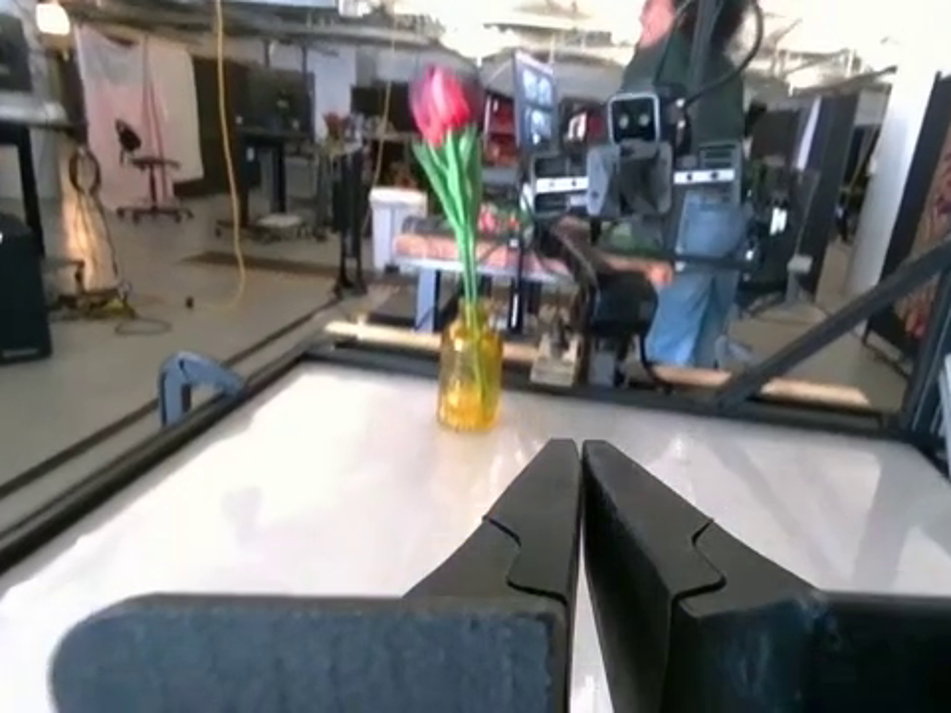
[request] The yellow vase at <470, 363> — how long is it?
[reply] roughly 12.1 cm
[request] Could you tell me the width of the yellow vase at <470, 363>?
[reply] roughly 6.2 cm
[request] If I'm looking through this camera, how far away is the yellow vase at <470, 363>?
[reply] roughly 63.5 cm
